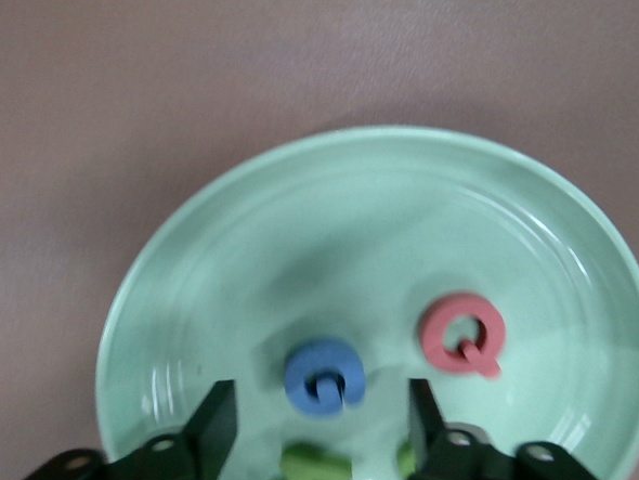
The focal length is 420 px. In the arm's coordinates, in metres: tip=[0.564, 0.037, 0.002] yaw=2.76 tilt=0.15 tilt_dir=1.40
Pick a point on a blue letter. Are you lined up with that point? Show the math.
Blue letter: at (324, 377)
Spot straight below the gripper: (321, 395)
Error right in the picture ~ 0.002 m
Error up in the picture ~ 0.009 m
Picture right, in the arm's axes = (cos(yaw), sin(yaw)) = (cos(2.76), sin(2.76)) = (-0.928, 0.372)
Picture up, in the arm's axes = (-sin(yaw), cos(yaw)) = (-0.372, -0.928)
Move = error right * picture right + error up * picture up = 0.002 * (-0.928, 0.372) + 0.009 * (-0.372, -0.928) = (-0.005, -0.008) m
New position = tip + move = (0.564, 0.037) + (-0.005, -0.008) = (0.559, 0.029) m
Distance to move = sqrt((-0.005)**2 + (-0.008)**2) = 0.009 m
Lined up (within 0.02 m)? 0.009 < 0.02, so yes
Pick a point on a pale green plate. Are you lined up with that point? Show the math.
Pale green plate: at (217, 253)
Spot straight below the gripper: (321, 395)
Error right in the picture ~ -0.036 m
Error up in the picture ~ 0.059 m
Picture right, in the arm's axes = (cos(yaw), sin(yaw)) = (cos(2.76), sin(2.76)) = (-0.928, 0.372)
Picture up, in the arm's axes = (-sin(yaw), cos(yaw)) = (-0.372, -0.928)
Move = error right * picture right + error up * picture up = -0.036 * (-0.928, 0.372) + 0.059 * (-0.372, -0.928) = (0.011, -0.068) m
New position = tip + move = (0.564, 0.037) + (0.011, -0.068) = (0.575, -0.031) m
Distance to move = sqrt(0.011**2 + (-0.068)**2) = 0.069 m
Lined up (within 0.02 m)? 0.069 >= 0.02, so no
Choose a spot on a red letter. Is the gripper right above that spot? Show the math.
Red letter: at (463, 335)
Spot straight below the gripper: (321, 395)
Error right in the picture ~ 0.057 m
Error up in the picture ~ 0.022 m
Picture right, in the arm's axes = (cos(yaw), sin(yaw)) = (cos(2.76), sin(2.76)) = (-0.928, 0.372)
Picture up, in the arm's axes = (-sin(yaw), cos(yaw)) = (-0.372, -0.928)
Move = error right * picture right + error up * picture up = 0.057 * (-0.928, 0.372) + 0.022 * (-0.372, -0.928) = (-0.061, 0.001) m
New position = tip + move = (0.564, 0.037) + (-0.061, 0.001) = (0.503, 0.038) m
Distance to move = sqrt((-0.061)**2 + 0.001**2) = 0.061 m
Lined up (within 0.02 m)? 0.061 >= 0.02, so no
